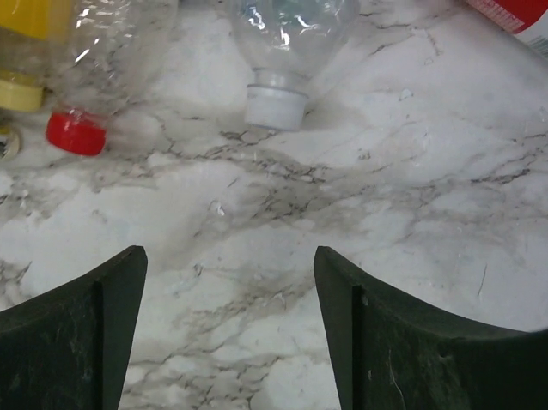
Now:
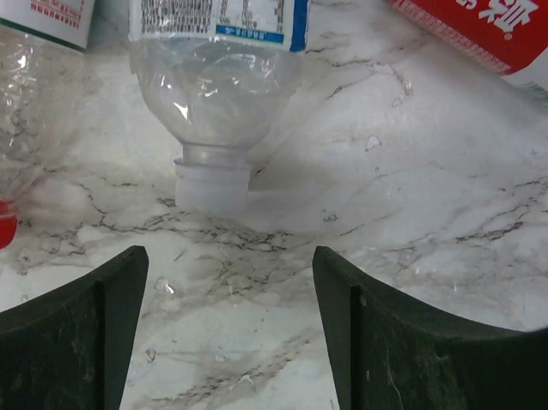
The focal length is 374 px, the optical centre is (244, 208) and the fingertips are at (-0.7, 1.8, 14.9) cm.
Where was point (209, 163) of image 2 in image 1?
[278, 85]
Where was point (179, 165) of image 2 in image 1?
[252, 87]
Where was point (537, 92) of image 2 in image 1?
[544, 46]
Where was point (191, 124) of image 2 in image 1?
[267, 50]
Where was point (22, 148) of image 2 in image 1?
[112, 84]
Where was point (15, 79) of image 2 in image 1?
[116, 24]
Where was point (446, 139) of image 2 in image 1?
[468, 94]
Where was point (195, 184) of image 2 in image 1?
[265, 102]
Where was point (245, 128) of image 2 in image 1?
[308, 58]
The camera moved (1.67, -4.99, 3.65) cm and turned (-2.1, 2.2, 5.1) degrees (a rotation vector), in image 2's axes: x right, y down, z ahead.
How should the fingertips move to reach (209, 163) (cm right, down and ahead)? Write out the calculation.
Match in image 1: (278, 85)
Lens distortion: small
With the camera's turn undone = (278, 85) rotated by (2.1, -2.2, -5.1) degrees = (252, 68)
Parallax in y = 68 − 163 = -95 px
Pixels from centre = 68 − 208 = -140 px
Depth = (focal length × move down − pixels from centre × move ahead) / parallax = (374 × (-4.99) − (-140) × 3.65) / (-95) = (-1866.26 − (-511)) / (-95) = -1355.26 / (-95) = 14.3 cm
Right of the camera = (x − centre x) × depth / focal length = (209 − 244) × 14.3 / 374 = -1.3 cm
Down from the camera = (y − centre y) × depth / focal length = (163 − 208) × 14.3 / 374 = -1.7 cm
Offset = (right, down, depth) − fingertips = (-1.3, -1.7, 14.3) − (-0.7, 1.8, 14.9) = (-0.6, -3.5, -0.6) cm
Between the fingers? no
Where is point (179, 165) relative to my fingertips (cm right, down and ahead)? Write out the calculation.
Match in image 1: (252, 87)
Lens distortion: small
With the camera's turn undone = (252, 87) rotated by (2.1, -2.2, -5.1) degrees = (226, 72)
Parallax in y = 72 − 165 = -93 px
Pixels from centre = 72 − 208 = -136 px
Depth = (focal length × move down − pixels from centre × move ahead) / parallax = (374 × (-4.99) − (-136) × 3.65) / (-93) = (-1866.26 − (-496.4)) / (-93) = -1369.86 / (-93) = 14.7 cm
Right of the camera = (x − centre x) × depth / focal length = (179 − 244) × 14.7 / 374 = -2.6 cm
Down from the camera = (y − centre y) × depth / focal length = (165 − 208) × 14.7 / 374 = -1.7 cm
Offset = (right, down, depth) − fingertips = (-2.6, -1.7, 14.7) − (-0.7, 1.8, 14.9) = (-1.9, -3.5, -0.2) cm
Between the fingers? no
